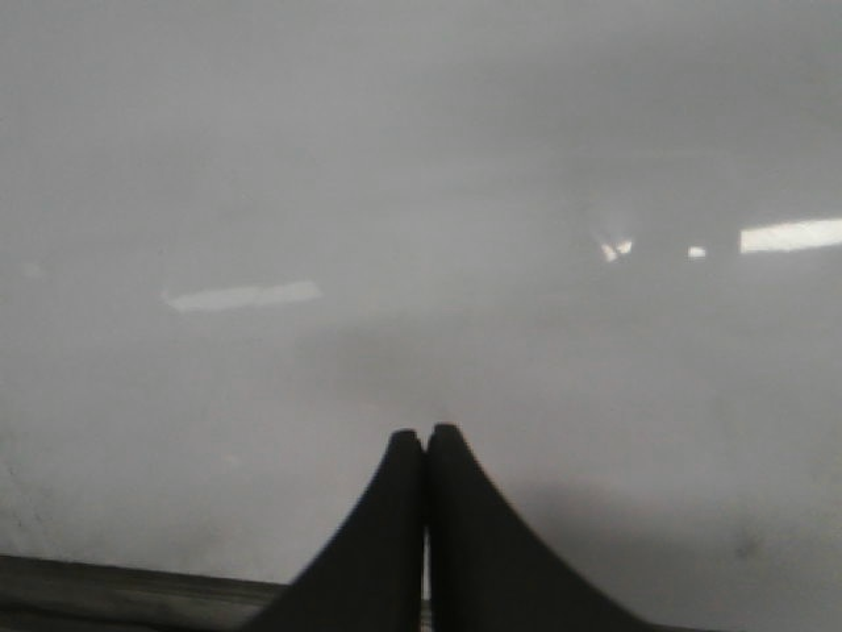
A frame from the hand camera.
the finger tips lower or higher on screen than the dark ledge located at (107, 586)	higher
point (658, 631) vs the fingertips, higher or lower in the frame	lower
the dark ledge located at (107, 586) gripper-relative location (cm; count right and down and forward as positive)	[-12.6, +12.5, +10.5]
